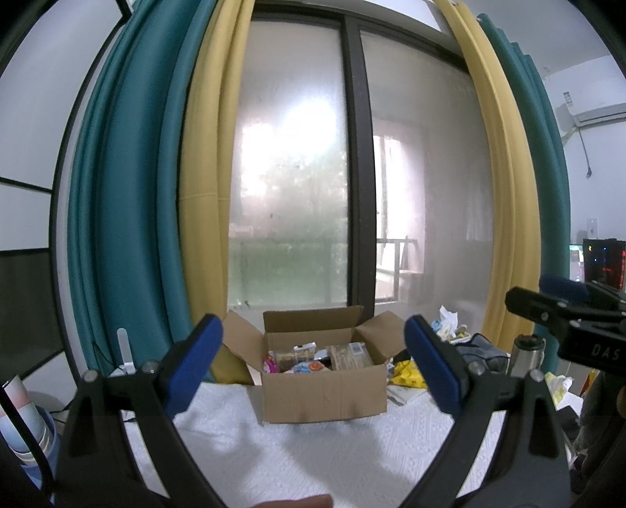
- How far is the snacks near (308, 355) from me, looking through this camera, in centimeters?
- 50.4cm
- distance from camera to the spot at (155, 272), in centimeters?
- 46.9cm
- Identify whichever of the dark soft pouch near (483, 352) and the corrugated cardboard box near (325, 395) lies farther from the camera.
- The dark soft pouch
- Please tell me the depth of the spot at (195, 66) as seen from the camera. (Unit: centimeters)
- 40.4cm
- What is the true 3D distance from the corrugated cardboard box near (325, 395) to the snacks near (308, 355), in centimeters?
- 10.7cm
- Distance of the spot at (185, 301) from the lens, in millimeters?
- 487mm
